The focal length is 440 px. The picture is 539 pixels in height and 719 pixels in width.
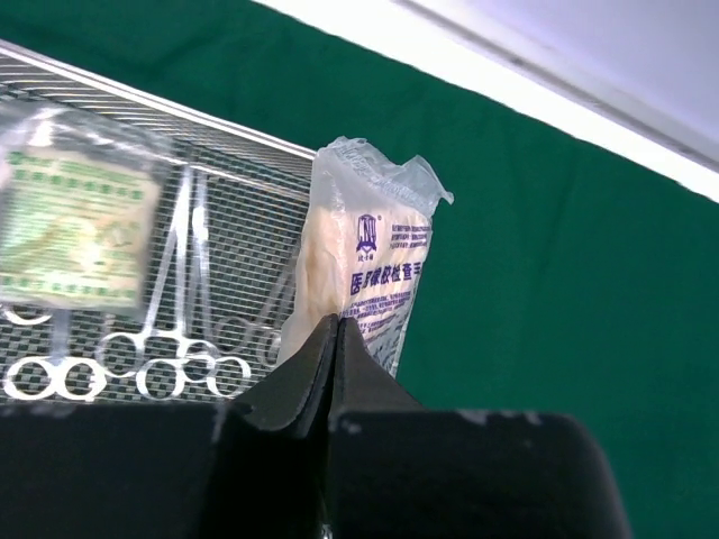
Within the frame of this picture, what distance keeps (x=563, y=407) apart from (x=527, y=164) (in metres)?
0.248

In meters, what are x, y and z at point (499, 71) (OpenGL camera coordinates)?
(0.126, 0.179, -0.387)

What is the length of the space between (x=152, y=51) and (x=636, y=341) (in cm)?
52.7

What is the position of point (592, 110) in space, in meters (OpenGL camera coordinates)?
(0.233, 0.162, -0.432)

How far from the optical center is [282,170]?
315 mm

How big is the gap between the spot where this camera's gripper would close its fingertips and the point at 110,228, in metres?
0.186

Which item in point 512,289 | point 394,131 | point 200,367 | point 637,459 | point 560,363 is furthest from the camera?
point 637,459

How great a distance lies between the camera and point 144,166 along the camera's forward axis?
28.4cm

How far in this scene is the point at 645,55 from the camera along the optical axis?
0.391 m

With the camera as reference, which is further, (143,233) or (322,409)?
(143,233)

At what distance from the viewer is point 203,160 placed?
0.298m

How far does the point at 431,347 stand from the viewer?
15.11 inches

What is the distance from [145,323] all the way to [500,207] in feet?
0.992

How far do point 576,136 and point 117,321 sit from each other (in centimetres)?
42.3

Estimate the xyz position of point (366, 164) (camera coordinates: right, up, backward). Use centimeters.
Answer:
(0.3, 3.8, -15.3)

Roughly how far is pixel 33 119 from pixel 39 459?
0.303 m

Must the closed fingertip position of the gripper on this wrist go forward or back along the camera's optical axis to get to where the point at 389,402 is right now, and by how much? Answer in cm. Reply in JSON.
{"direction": "back", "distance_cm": 7.1}

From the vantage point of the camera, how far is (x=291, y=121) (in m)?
0.320

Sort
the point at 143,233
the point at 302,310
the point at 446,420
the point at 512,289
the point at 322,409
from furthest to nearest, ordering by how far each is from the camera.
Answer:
the point at 512,289, the point at 143,233, the point at 302,310, the point at 322,409, the point at 446,420

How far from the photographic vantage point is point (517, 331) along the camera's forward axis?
41.6 cm

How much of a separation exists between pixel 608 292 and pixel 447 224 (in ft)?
0.684

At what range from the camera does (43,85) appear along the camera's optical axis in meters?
0.246

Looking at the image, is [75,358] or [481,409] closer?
[75,358]

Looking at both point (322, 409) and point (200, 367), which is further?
point (200, 367)

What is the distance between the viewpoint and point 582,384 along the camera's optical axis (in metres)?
0.455

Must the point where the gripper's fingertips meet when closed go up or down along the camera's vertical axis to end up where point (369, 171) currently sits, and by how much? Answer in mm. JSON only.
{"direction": "up", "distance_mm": 53}

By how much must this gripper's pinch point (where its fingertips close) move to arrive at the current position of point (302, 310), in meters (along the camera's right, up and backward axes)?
(-0.013, 0.005, 0.000)
